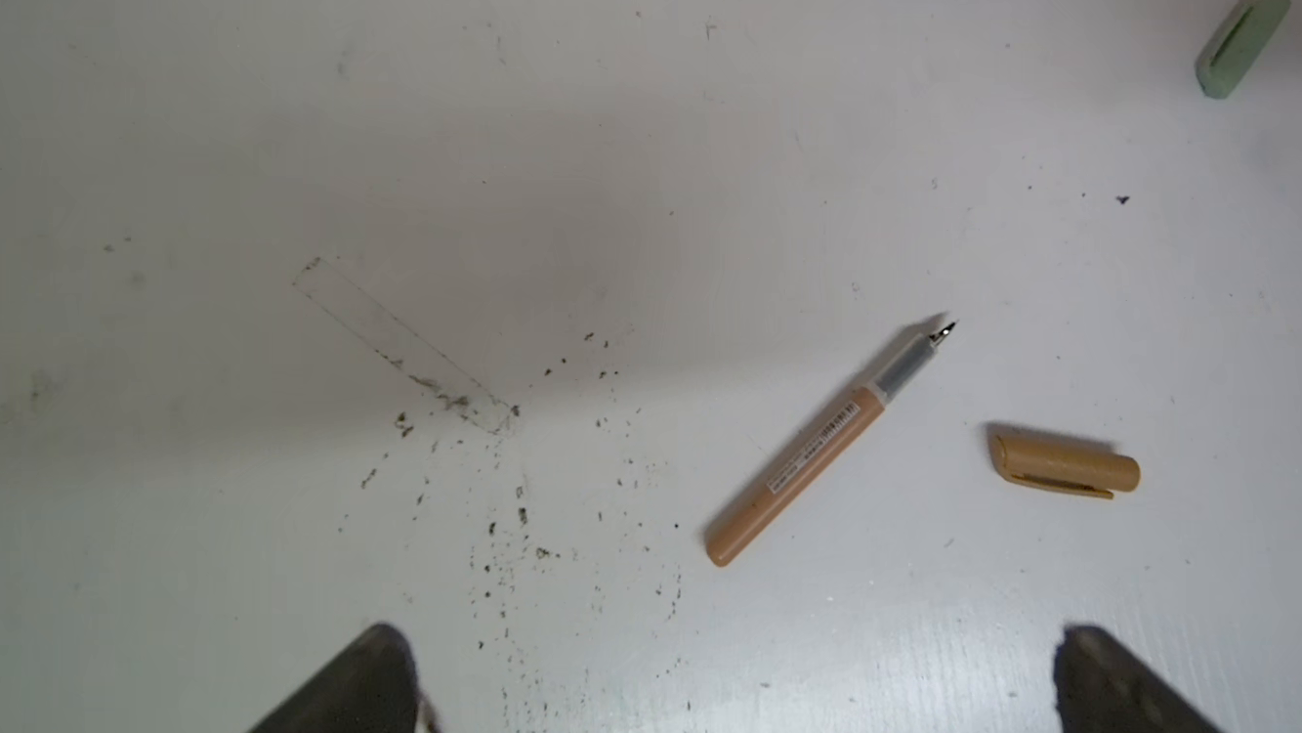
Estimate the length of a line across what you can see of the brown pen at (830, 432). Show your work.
True size ≈ 11.4 cm
Edge pixels: (708, 553), (935, 331)
Size in the image = √((935 − 708)² + (553 − 331)²) = 318 px
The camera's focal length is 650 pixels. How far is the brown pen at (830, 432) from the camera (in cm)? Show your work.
Depth = focal length × true size / size in the image = 650 × 11.4 / 318 = 23.3 cm
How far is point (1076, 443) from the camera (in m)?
0.257
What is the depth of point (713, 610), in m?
0.226
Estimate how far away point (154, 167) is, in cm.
21.9
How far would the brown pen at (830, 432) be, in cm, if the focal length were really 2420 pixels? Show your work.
Depth = focal length × true size / size in the image = 2420 × 11.4 / 318 = 86.8 cm
